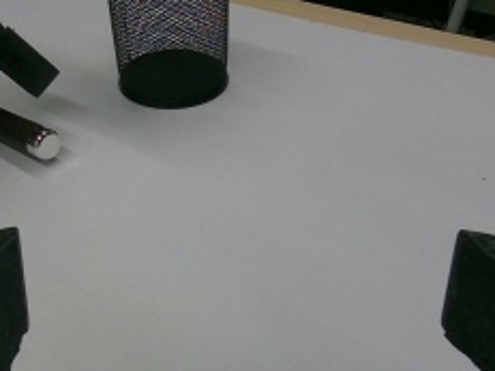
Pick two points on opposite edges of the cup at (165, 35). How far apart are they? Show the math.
True size ≈ 7.5 cm
Endpoints: (114, 35), (226, 35)
Apparent size = 226 − 114 = 112 px
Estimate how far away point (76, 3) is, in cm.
48.1
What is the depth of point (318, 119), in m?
0.31
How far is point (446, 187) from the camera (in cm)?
25.9
